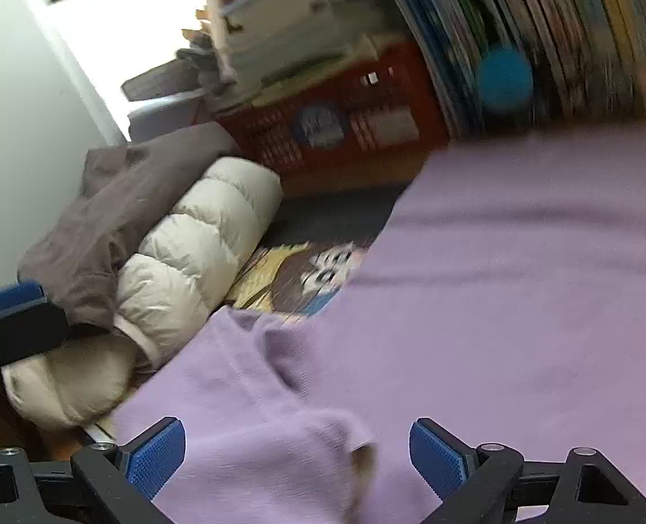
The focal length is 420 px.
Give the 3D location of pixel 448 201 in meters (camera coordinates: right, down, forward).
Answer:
(0.105, -0.053, 0.347)

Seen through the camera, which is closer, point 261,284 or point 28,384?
point 28,384

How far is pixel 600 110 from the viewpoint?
1.325ft

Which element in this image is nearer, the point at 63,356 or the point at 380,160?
the point at 63,356

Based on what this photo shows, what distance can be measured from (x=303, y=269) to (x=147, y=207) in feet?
0.482

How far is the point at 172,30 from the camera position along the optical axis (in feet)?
2.212

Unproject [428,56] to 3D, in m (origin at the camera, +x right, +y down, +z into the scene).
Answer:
(0.133, -0.262, 0.481)

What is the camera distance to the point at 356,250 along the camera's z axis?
35.4cm

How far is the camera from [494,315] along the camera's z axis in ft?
0.700

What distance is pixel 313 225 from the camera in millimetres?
444

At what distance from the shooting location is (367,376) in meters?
0.211

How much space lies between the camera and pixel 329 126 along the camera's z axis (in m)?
0.608

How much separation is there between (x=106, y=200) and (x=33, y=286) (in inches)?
7.40

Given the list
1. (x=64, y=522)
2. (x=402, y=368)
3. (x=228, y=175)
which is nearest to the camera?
(x=64, y=522)

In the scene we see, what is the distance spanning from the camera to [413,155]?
0.522 m

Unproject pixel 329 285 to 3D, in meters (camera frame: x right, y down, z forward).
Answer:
(0.005, 0.018, 0.326)

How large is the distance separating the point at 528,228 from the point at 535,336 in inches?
4.29

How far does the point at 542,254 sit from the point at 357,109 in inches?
15.55

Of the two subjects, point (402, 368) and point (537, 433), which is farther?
point (402, 368)

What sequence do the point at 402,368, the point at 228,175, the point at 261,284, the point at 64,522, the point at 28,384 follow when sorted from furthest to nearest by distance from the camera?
the point at 228,175 > the point at 261,284 > the point at 28,384 > the point at 402,368 > the point at 64,522

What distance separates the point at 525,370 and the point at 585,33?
44.7 centimetres

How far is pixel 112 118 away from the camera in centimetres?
57.8

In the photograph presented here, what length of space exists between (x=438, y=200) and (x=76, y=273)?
0.990 feet
